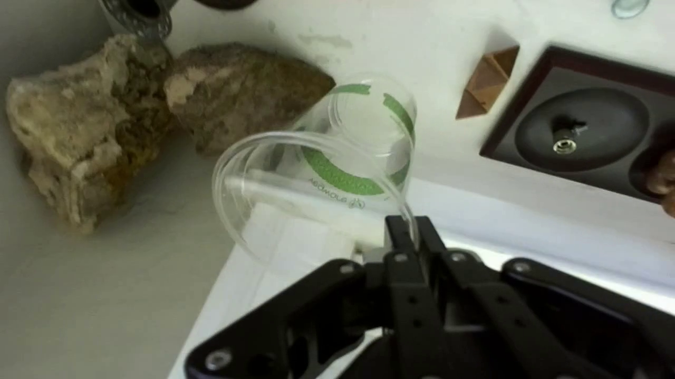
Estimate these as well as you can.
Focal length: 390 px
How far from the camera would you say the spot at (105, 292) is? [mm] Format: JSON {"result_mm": 341}
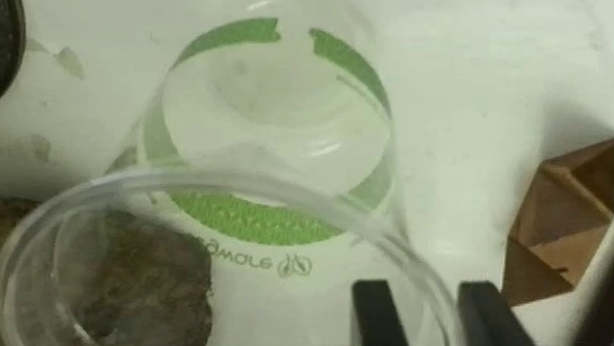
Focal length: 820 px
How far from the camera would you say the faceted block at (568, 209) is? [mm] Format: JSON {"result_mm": 249}
